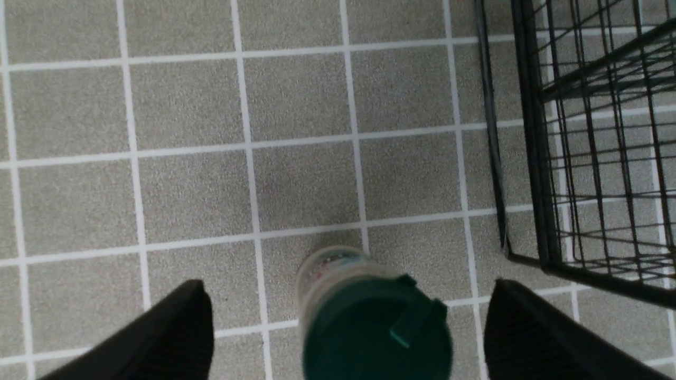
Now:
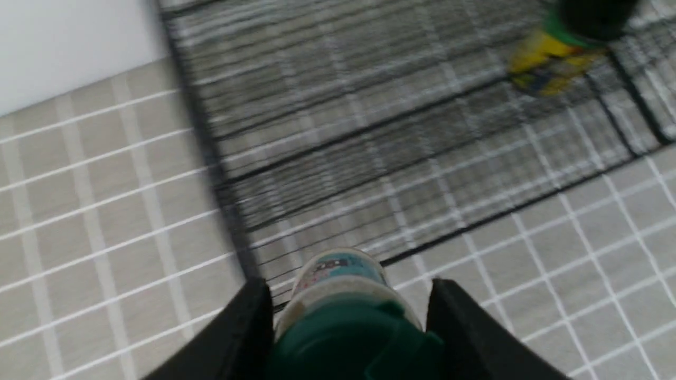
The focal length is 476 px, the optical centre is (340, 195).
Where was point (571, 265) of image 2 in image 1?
out of view
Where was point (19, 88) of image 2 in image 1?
out of view
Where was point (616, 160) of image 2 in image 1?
out of view
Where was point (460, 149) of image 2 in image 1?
out of view
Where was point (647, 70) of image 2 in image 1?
out of view
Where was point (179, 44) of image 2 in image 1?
out of view
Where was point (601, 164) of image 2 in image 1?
out of view
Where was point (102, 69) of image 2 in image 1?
out of view
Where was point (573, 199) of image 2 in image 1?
out of view
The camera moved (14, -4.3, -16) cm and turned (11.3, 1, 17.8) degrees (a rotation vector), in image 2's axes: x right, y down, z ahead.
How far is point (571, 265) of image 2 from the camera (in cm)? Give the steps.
Match in image 1: out of view, so can't triangulate
Depth ≈ 42.7 cm
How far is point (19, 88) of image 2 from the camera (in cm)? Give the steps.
Match in image 1: out of view, so can't triangulate
Depth ≈ 39.7 cm
